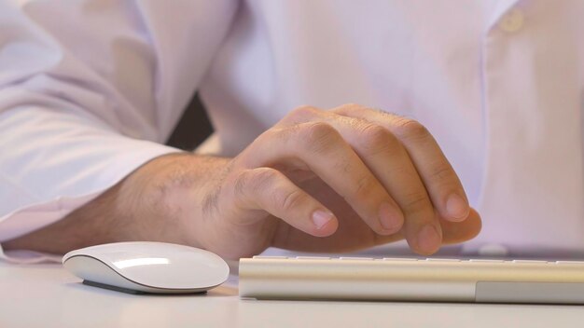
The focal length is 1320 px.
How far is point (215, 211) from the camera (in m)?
0.97
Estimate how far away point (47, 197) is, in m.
1.11
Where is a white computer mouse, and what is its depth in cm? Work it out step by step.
Position in the image: (146, 267)
Edge pixels: (62, 262), (229, 271)
Apparent size = √((229 - 62)² + (271 - 262)²) = 167 px
Physical size ≈ 10.3 cm
Distance = focal length · physical size / apparent size = 1320 · 10.3 / 167 = 81.4 cm
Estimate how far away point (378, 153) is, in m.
0.91
